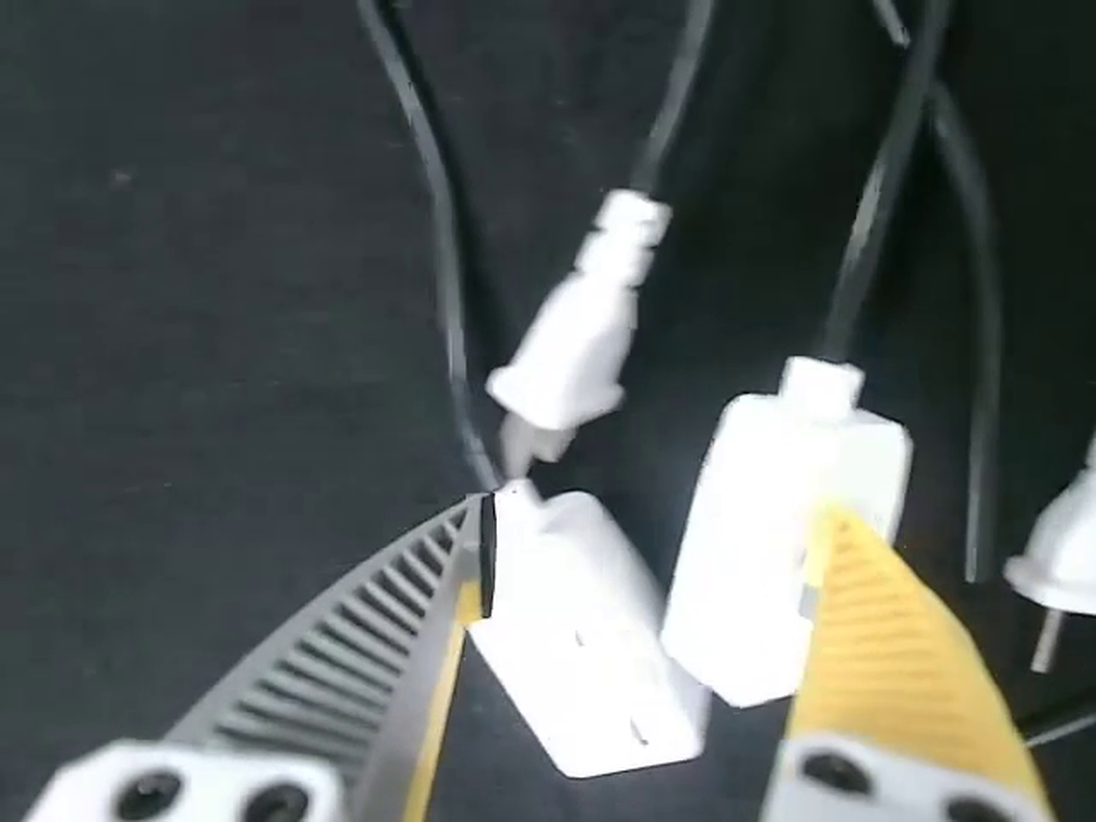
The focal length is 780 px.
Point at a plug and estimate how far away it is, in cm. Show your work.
Pixel: (569, 637)
Endpoints: (500, 684), (655, 586)
Span in pixels = √((655 - 500)² + (684 - 586)²) = 183 px
True span ≈ 3.2 cm
Depth = focal length · true span / span in pixels = 780 · 3.2 / 183 = 13.6 cm
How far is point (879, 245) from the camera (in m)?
0.13
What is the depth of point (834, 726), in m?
0.08
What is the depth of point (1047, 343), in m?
0.13
